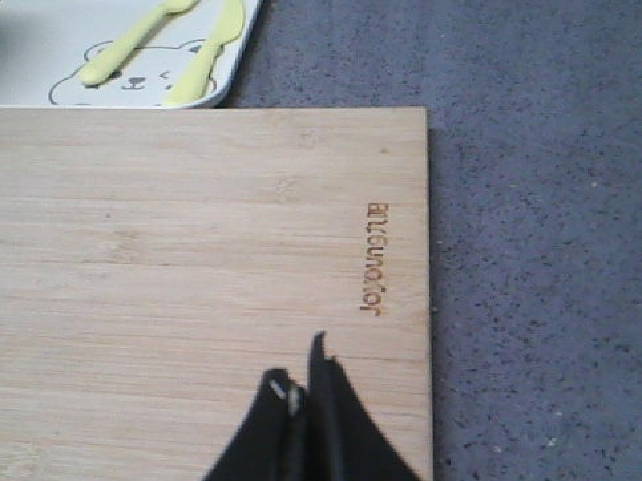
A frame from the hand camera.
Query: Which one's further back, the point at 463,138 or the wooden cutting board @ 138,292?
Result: The more distant is the point at 463,138.
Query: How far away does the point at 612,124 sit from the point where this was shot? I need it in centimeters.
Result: 38.3 cm or so.
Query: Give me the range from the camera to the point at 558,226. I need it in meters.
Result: 0.325 m, roughly.
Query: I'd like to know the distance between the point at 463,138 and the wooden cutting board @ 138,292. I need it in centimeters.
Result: It comes to 20.5 cm.
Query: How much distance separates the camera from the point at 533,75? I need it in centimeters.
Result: I'd estimate 42.7 cm.
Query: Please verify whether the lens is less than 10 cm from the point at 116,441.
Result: no
